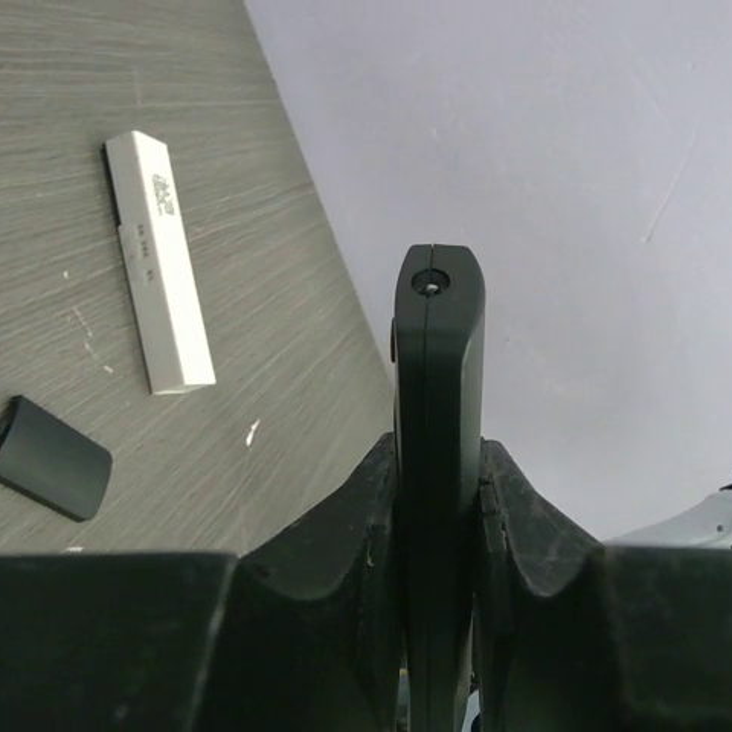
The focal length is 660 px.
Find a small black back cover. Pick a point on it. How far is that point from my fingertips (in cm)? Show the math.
Where the fingertips would meet: at (434, 449), depth ≈ 14.9 cm
Small black back cover: at (46, 461), depth ≈ 28.9 cm
Forward = object depth − fingertip depth = 28.9 − 14.9 = 14.0 cm
Right of the fingertips ≈ -17.5 cm
Down from the fingertips ≈ 2.3 cm
Distance = √(forward² + right² + down²) = √(14.0² + (-17.5)² + 2.3²) = 22.5 cm
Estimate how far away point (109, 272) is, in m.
0.365
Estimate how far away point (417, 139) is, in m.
0.673
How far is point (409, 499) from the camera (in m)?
0.095
